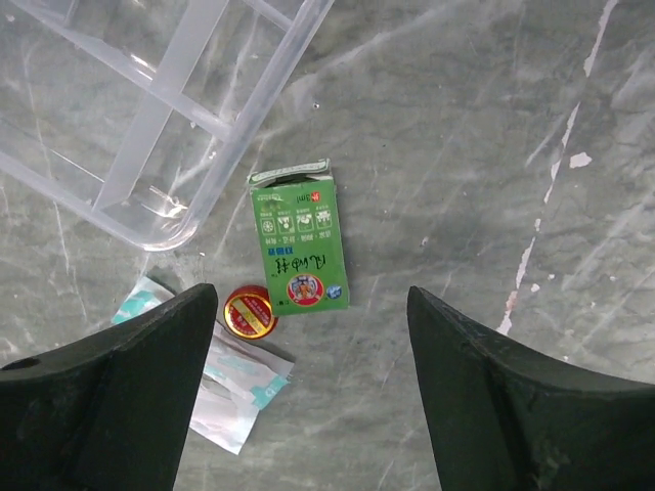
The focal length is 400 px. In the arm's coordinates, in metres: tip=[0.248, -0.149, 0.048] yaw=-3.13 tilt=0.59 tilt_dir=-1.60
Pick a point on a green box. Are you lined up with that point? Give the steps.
Green box: pixel (294, 198)
Going straight down, the gripper lands at: (328, 281)
Gap right in the picture ≈ -0.013 m
Gap up in the picture ≈ 0.035 m
Picture right, in the arm's axes = (cos(yaw), sin(yaw)) = (cos(-3.13), sin(-3.13)) = (-1.000, -0.012)
Picture up, in the arm's axes = (-sin(yaw), cos(yaw)) = (0.012, -1.000)
Move = gap right × picture right + gap up × picture up = -0.013 × (-1.000, -0.012) + 0.035 × (0.012, -1.000) = (0.013, -0.035) m
Goal = tip + move = (0.248, -0.149) + (0.013, -0.035) = (0.261, -0.184) m
Length of the move = √(0.013² + (-0.035)²) = 0.037 m
Lined up (within 0.02 m)? 0.037 ≥ 0.02, so no
